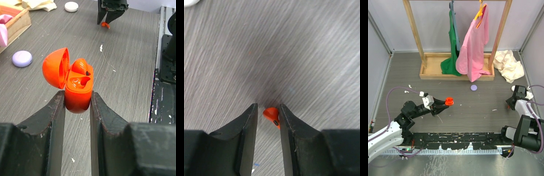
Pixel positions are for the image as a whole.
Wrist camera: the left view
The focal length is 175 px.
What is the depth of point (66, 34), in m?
0.534
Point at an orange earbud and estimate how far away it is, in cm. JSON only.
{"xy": [80, 66], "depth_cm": 14.3}
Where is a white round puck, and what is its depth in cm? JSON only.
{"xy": [71, 6], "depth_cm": 61.9}
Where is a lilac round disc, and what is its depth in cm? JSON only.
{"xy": [21, 58], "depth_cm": 42.5}
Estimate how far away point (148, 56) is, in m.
0.479
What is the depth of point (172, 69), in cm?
43.0
